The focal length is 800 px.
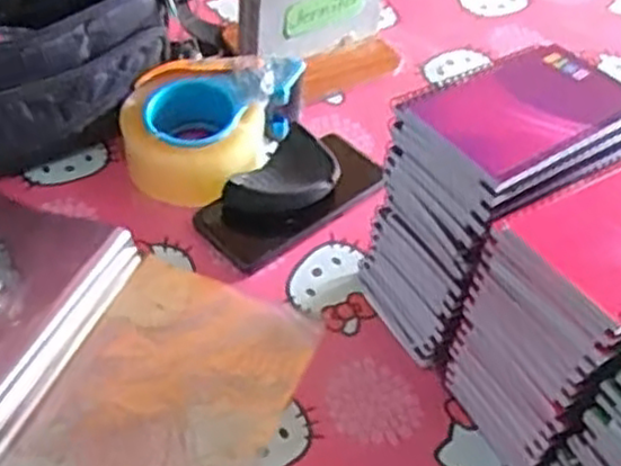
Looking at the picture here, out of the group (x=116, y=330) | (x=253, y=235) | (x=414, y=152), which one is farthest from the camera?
(x=253, y=235)

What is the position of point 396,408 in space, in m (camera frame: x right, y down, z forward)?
(0.059, 0.122, 0.561)

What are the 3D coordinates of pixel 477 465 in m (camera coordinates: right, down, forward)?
(0.109, 0.154, 0.536)

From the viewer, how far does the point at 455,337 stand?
1.759ft

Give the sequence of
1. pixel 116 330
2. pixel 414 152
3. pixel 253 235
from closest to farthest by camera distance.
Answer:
pixel 414 152, pixel 116 330, pixel 253 235

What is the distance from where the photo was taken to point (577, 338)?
42.5cm

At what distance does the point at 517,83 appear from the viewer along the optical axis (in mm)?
531

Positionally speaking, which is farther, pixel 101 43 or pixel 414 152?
pixel 101 43

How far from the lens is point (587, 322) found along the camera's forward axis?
41.7cm

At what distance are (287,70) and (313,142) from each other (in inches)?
2.72

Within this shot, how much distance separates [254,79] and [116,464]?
13.63 inches

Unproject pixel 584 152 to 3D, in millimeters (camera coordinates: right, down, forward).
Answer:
(165, -48, 504)

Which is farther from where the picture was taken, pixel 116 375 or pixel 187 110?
pixel 187 110

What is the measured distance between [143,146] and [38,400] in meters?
0.227

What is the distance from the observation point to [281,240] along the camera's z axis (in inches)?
25.54

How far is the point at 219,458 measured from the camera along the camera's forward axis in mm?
523

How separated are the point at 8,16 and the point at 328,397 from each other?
37.2 centimetres

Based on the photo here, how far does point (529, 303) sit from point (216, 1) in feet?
1.863

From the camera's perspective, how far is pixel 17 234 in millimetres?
644

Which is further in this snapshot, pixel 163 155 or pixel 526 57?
pixel 163 155

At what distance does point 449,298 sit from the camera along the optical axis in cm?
53.8

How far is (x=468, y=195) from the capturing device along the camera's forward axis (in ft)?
1.599

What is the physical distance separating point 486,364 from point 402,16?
486 millimetres
